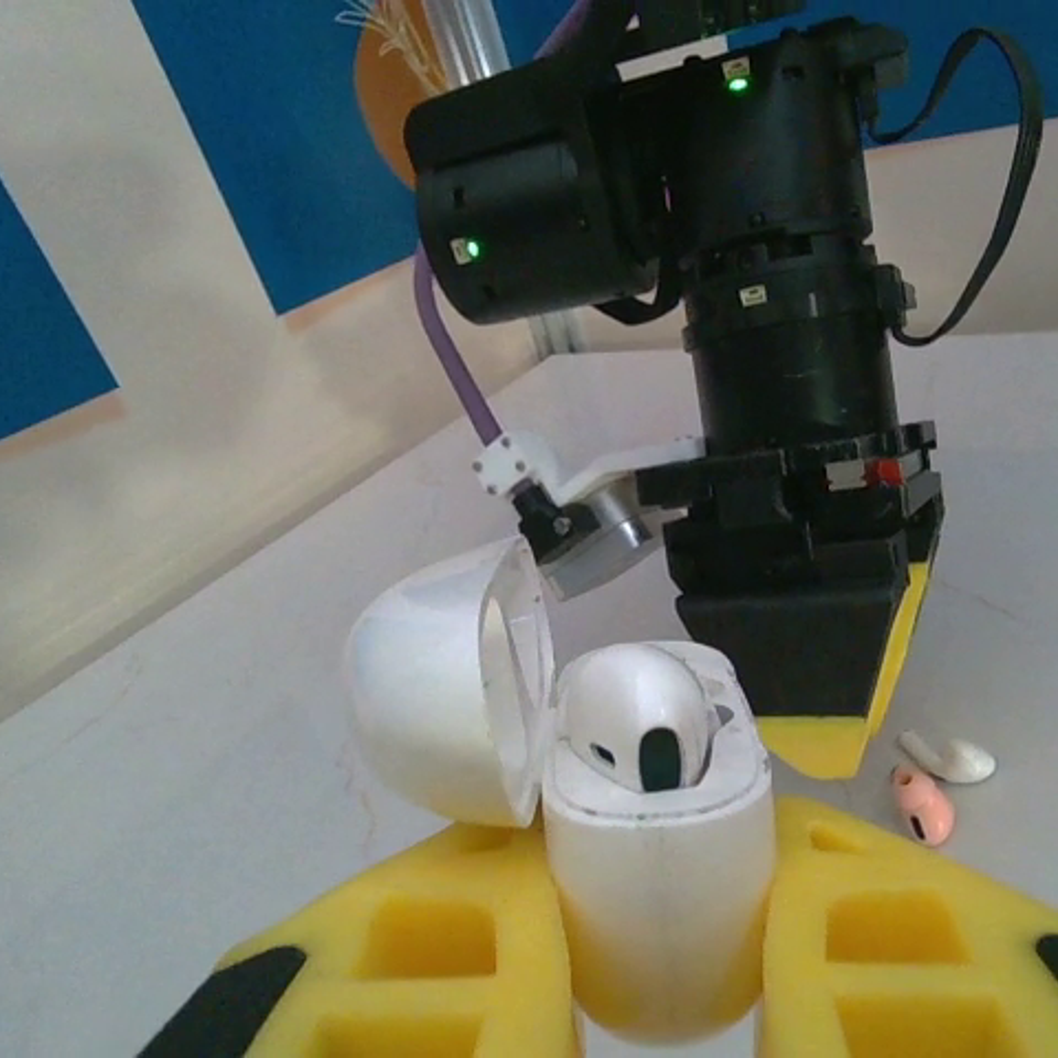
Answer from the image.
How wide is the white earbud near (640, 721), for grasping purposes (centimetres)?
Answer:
Close to 1.4 centimetres.
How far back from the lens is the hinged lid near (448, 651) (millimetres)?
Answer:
70 millimetres from the camera.
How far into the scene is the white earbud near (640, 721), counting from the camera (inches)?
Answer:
Its depth is about 2.8 inches.
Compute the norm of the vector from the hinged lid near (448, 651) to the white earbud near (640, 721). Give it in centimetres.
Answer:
It's about 1.7 centimetres.
